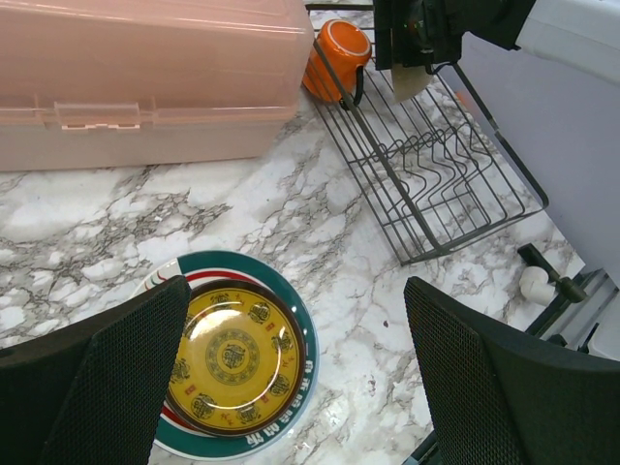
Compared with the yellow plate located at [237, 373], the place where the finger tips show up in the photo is higher.
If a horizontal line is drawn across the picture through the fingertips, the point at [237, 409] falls below it.
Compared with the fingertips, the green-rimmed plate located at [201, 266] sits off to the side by 11 cm left.
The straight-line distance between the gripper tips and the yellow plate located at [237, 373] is 26 cm.
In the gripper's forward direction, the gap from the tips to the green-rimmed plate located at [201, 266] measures 15 cm.
